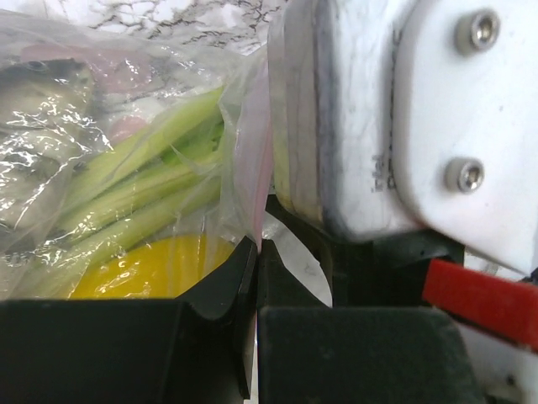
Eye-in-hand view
Estimate the camera's range to the yellow lemon at column 163, row 268. Maybe 19.9 cm.
In the real world, how long is the green stalk at column 137, row 151? around 10.8 cm
To pick up the green stalk at column 137, row 151, how wide is it across? I'd say 1.8 cm.
How far away does the green stalk at column 137, row 151 sit from the point where this was shot? Depth: 19.6 cm.
